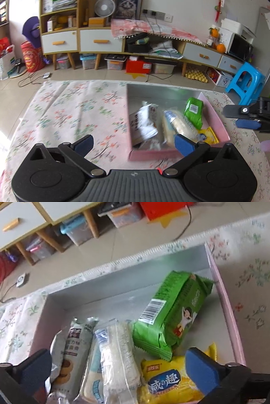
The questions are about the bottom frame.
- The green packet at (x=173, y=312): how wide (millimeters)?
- ~52 mm
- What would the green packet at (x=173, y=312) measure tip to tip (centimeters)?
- ~10.0 cm
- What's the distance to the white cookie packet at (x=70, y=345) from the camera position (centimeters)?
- ~29.9 cm
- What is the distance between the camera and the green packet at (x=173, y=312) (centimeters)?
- ~24.7 cm
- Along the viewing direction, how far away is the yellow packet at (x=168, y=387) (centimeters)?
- ~21.7 cm
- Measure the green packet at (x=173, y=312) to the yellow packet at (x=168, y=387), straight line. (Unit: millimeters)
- ~75 mm
